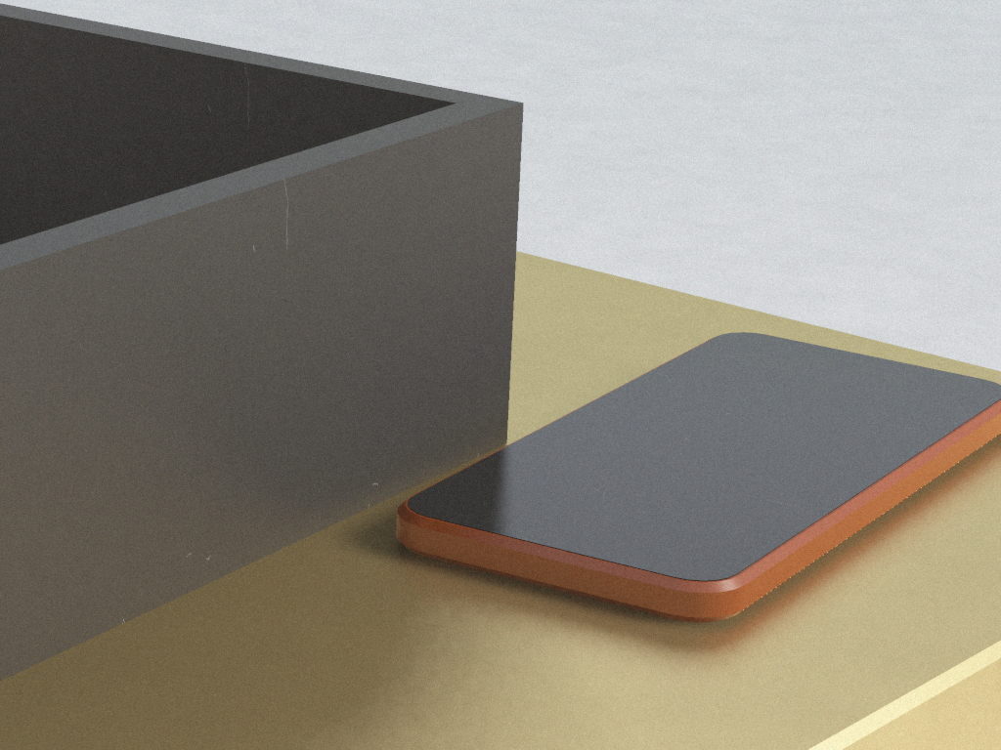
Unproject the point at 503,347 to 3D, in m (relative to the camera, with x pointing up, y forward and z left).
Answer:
(0.006, 0.717, -0.001)

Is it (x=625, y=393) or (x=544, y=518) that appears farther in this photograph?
(x=625, y=393)

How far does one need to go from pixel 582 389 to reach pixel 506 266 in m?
0.062

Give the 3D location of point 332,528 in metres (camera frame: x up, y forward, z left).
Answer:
(-0.031, 0.672, 0.033)

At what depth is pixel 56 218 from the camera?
76.7cm

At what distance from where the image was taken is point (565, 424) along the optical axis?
28.12 inches

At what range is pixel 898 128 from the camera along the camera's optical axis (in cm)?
430.6

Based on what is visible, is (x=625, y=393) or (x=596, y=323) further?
(x=596, y=323)

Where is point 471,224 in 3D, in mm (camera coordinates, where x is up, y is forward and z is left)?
(31, 695, 6)

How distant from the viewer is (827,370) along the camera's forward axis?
75.9 cm

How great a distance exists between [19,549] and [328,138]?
0.161 metres

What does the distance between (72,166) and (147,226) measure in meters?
0.164

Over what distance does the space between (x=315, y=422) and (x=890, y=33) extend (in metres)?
4.275

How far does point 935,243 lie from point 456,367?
3125mm

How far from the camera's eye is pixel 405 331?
0.682 meters

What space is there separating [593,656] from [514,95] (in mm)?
3792

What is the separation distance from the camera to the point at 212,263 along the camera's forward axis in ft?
2.036

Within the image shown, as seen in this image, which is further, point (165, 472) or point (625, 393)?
point (625, 393)

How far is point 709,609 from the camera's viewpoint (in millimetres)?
631

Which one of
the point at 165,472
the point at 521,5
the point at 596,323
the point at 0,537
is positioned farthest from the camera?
the point at 521,5

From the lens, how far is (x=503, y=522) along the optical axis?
655mm

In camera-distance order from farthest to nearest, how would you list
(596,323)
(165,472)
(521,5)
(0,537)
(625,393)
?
(521,5) → (596,323) → (625,393) → (165,472) → (0,537)

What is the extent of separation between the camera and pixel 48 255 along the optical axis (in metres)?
0.579
